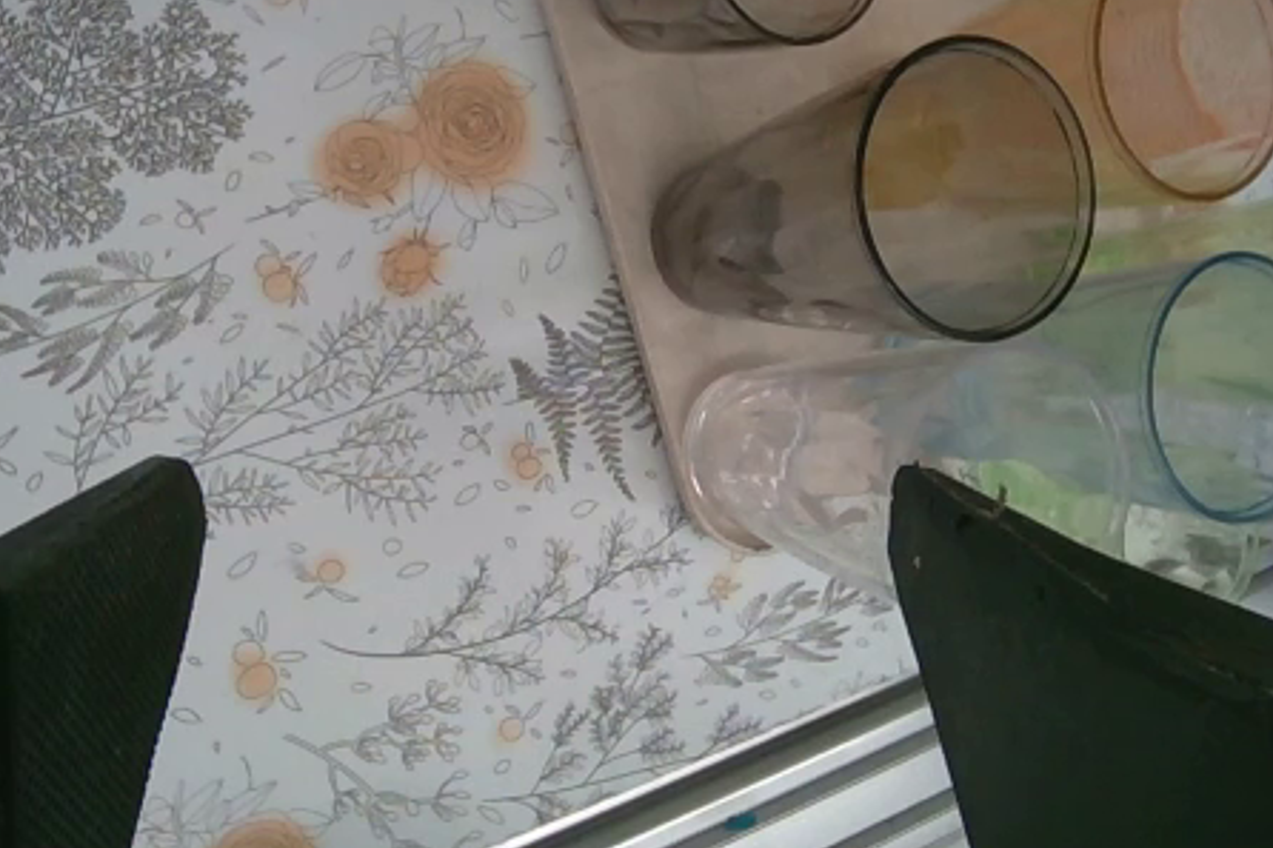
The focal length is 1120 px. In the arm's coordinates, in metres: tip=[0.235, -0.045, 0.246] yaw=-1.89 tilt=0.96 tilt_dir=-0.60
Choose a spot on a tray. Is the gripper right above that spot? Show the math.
Tray: pixel (572, 1)
Where the gripper would land: (293, 426)
Error right in the picture ≈ 0.100 m
Error up in the picture ≈ 0.154 m
Picture right, in the arm's axes = (cos(yaw), sin(yaw)) = (cos(-1.89), sin(-1.89)) = (-0.314, -0.949)
Picture up, in the arm's axes = (-sin(yaw), cos(yaw)) = (0.949, -0.314)
Move = error right × picture right + error up × picture up = 0.100 × (-0.314, -0.949) + 0.154 × (0.949, -0.314) = (0.115, -0.143) m
Goal = tip + move = (0.235, -0.045) + (0.115, -0.143) = (0.350, -0.188) m
Distance to move = √(0.115² + (-0.143)²) = 0.184 m
Lined up (within 0.02 m)? 0.184 ≥ 0.02, so no
